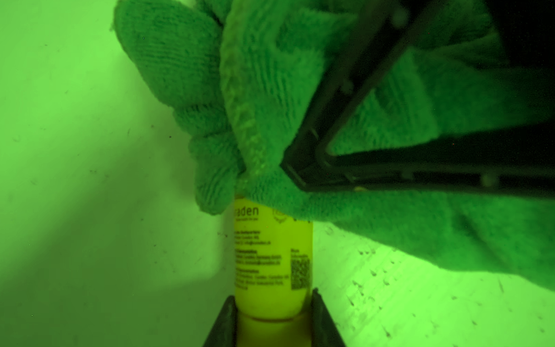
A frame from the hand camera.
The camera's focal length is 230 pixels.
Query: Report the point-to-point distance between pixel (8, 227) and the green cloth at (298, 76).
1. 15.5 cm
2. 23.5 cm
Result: 1.
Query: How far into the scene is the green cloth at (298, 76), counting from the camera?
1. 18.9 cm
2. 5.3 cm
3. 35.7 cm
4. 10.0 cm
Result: 2.
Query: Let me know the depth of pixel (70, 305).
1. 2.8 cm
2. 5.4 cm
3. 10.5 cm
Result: 3.
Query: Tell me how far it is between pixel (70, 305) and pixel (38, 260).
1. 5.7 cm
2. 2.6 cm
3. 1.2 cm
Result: 2.
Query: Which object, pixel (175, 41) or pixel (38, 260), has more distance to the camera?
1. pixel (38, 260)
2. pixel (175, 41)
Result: 1.
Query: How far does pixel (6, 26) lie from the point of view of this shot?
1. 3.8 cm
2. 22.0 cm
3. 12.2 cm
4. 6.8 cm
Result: 3.
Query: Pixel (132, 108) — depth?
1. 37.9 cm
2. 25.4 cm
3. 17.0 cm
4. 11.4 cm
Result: 4.
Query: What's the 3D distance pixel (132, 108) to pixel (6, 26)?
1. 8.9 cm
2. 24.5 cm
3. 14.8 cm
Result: 1.
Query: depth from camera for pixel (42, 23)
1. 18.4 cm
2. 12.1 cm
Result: 2.
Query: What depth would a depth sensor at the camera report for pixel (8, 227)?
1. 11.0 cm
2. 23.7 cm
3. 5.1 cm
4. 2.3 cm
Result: 1.
